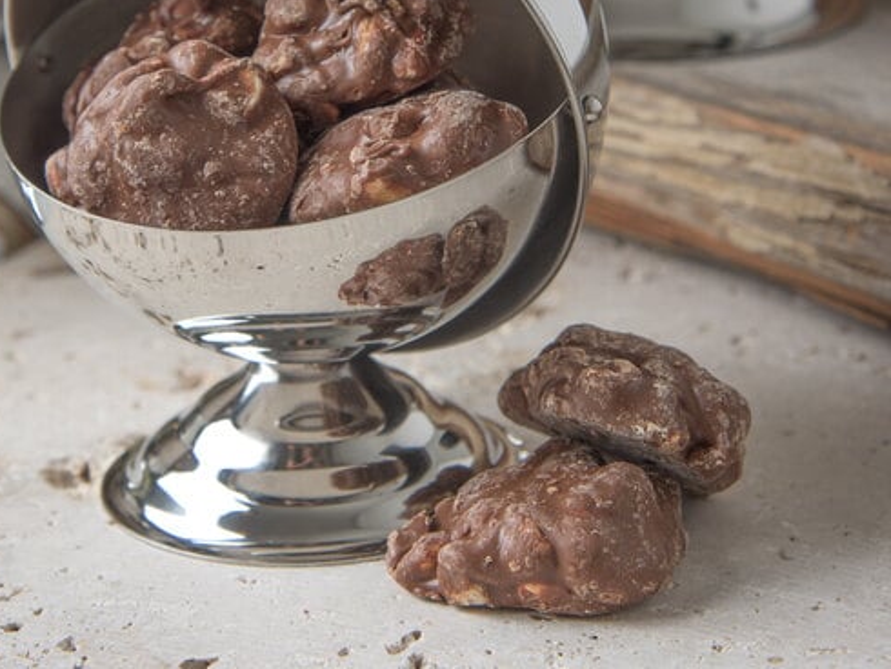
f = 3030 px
<question>depth of the pile of chocolate clusters @ column 279, row 102
Use cm. Just the number.</question>
<answer>61.4</answer>
<question>Okay, and how long is the pedestal base of bowl @ column 300, row 464 in cm? Just the number.</question>
<answer>8.7</answer>
<question>real length of the chocolate candy piece on counter @ column 548, row 537 in cm? Just the number.</question>
<answer>5.9</answer>
